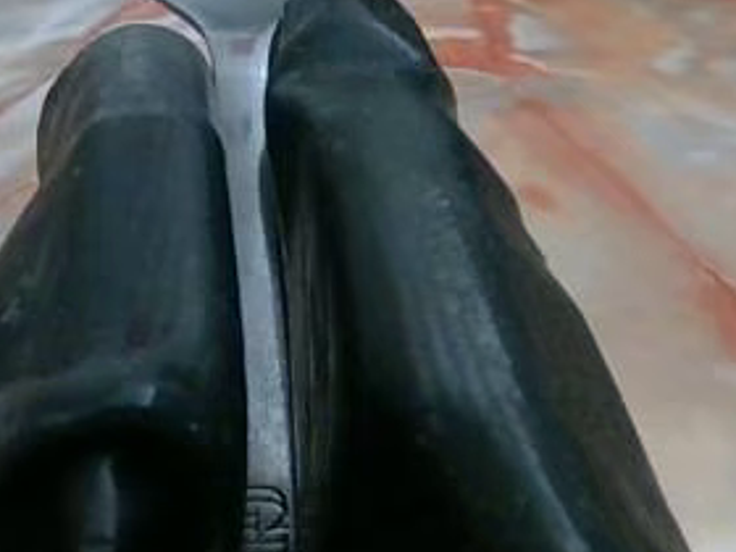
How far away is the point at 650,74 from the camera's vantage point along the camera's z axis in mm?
391

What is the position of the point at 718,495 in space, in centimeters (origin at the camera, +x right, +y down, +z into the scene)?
(6.9, 4.3, 23.0)

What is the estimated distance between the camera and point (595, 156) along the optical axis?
34.2 centimetres

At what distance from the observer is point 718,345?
26.8 cm

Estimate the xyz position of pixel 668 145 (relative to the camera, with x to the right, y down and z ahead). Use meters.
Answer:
(0.093, -0.041, 0.349)

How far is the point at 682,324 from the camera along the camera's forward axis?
0.899ft

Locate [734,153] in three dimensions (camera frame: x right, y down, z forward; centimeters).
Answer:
(11.1, -3.8, 34.5)

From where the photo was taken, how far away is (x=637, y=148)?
34.7 cm

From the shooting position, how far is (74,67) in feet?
0.288

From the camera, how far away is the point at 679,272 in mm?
293

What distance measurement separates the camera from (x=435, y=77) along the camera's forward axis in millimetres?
87

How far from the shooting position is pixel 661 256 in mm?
298
